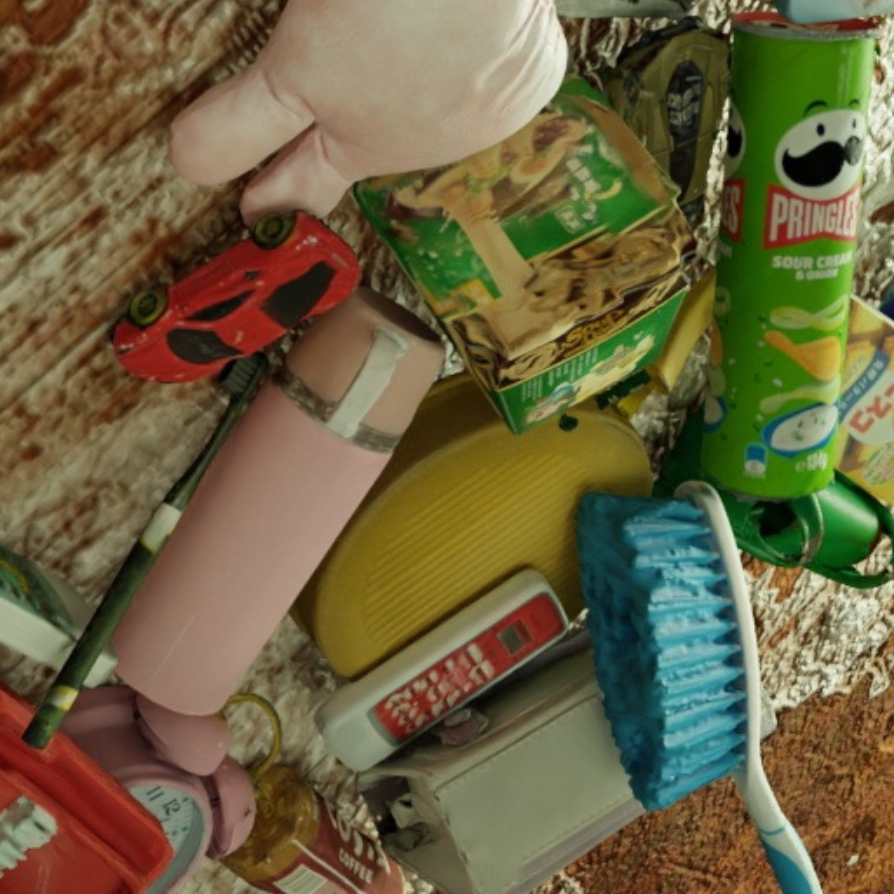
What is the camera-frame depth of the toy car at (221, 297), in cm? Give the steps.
Edge pixels: (123, 369), (341, 237)
Actual span parallel to the image plane ~ 10.4 cm
Apparent span = sqrt((341 - 123)**2 + (369 - 237)**2) = 255 px
Focal length ~ 1600 px
Depth = focal length * actual span / apparent span = 1600 * 10.4 / 255 = 65.3 cm
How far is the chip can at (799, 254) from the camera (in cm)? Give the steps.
Edge pixels: (805, 25), (768, 498)
Actual span parallel to the image plane ~ 23.3 cm
Apparent span = sqrt((805 - 768)**2 + (498 - 25)**2) = 474 px
Depth = focal length * actual span / apparent span = 1600 * 23.3 / 474 = 78.6 cm
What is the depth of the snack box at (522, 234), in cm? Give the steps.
Edge pixels: (478, 152), (629, 373)
Actual span parallel to the image plane ~ 11.9 cm
Apparent span = sqrt((629 - 478)**2 + (373 - 152)**2) = 268 px
Depth = focal length * actual span / apparent span = 1600 * 11.9 / 268 = 71.0 cm
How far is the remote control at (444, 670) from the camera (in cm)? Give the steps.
Edge pixels: (326, 747), (556, 595)
Actual span parallel to the image plane ~ 14.0 cm
Apparent span = sqrt((556 - 326)**2 + (747 - 595)**2) = 276 px
Depth = focal length * actual span / apparent span = 1600 * 14.0 / 276 = 81.2 cm
